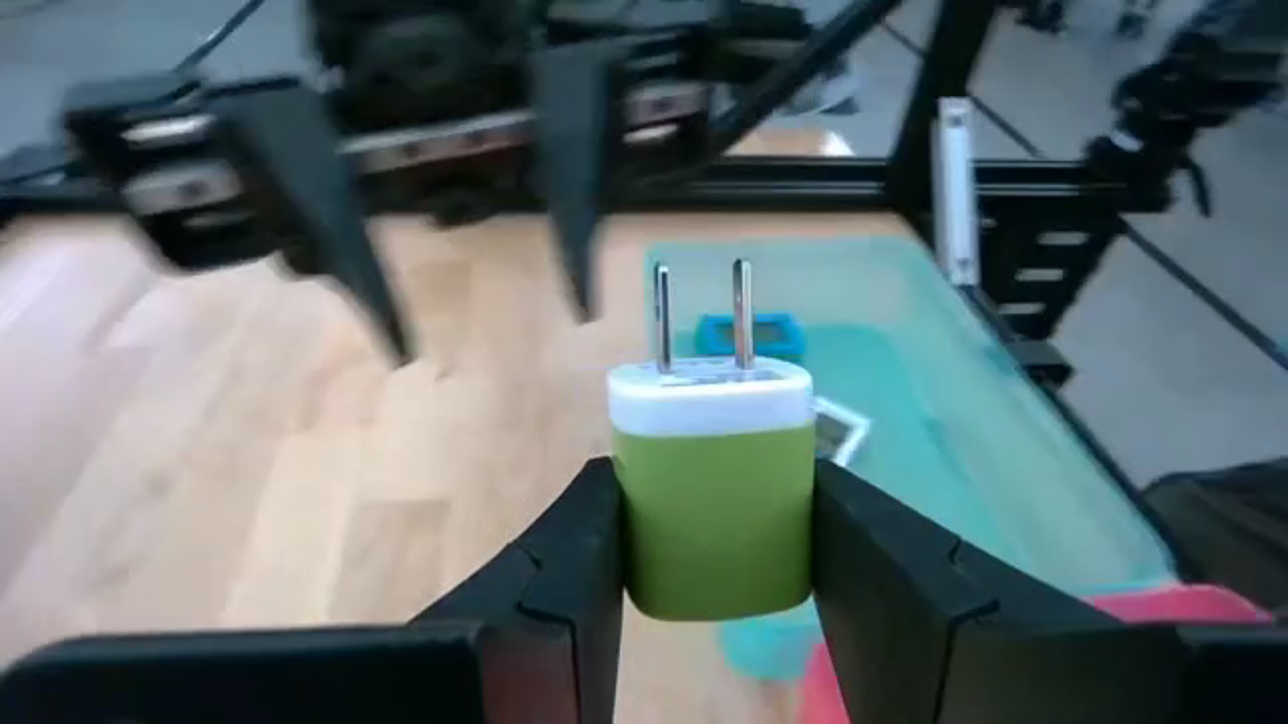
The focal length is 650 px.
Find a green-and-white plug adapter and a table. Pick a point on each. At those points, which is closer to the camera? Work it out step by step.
Green-and-white plug adapter: pixel (713, 493), depth ≈ 9.0 cm
Table: pixel (244, 443), depth ≈ 35.5 cm
Compare the depths: 9.0 < 35.5
Closer: green-and-white plug adapter
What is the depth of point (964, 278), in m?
0.522
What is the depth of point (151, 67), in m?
2.663
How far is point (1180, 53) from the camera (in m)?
0.535
